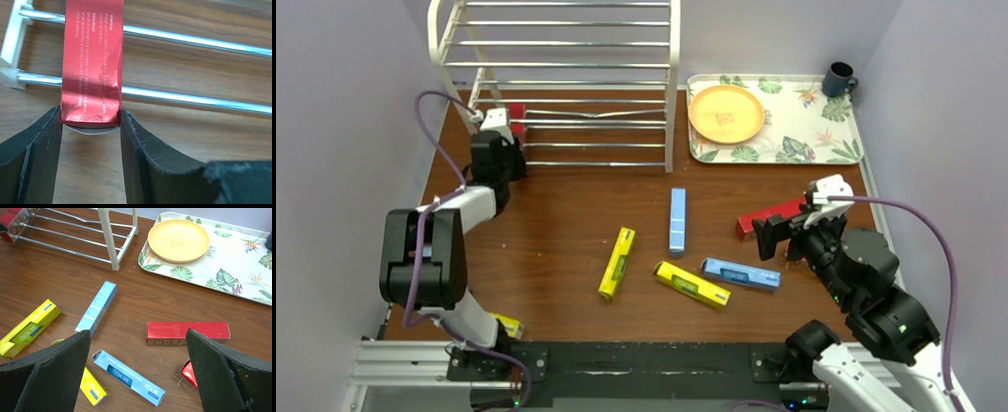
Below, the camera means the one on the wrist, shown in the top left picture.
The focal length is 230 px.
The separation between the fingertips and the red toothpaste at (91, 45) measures 45 mm.
